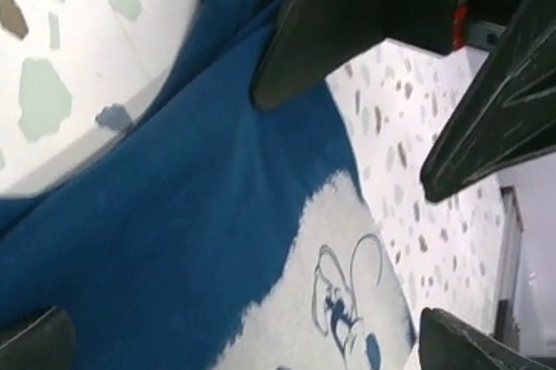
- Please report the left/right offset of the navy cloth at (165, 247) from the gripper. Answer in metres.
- left 0.024 m
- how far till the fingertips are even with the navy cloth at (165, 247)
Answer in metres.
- 0.032 m
